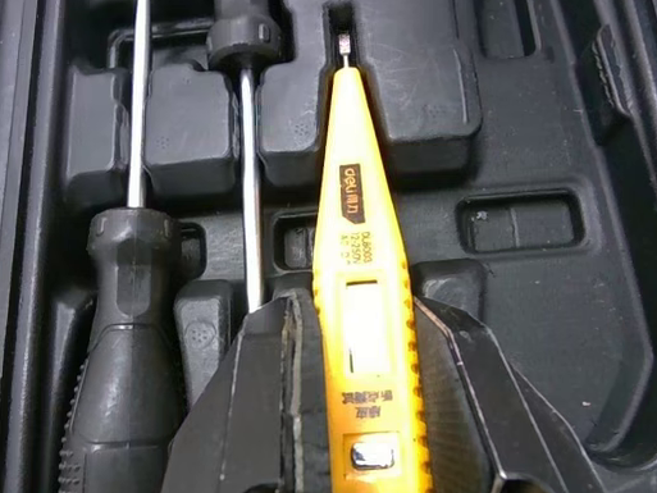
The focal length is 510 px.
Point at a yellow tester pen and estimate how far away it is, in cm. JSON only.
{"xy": [355, 211], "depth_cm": 9.7}
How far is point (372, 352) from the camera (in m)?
0.09
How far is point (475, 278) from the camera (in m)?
0.10
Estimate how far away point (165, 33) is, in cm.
12.7
